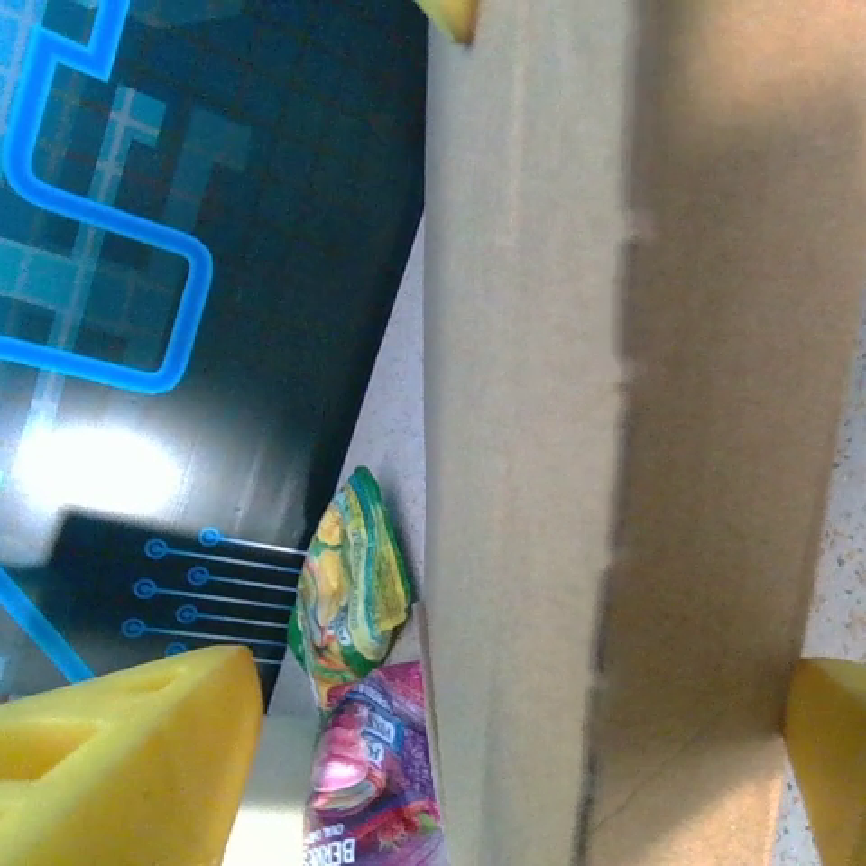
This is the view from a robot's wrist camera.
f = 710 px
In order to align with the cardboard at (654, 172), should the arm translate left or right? right
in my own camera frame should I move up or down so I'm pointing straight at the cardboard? up
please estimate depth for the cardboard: 0.058m
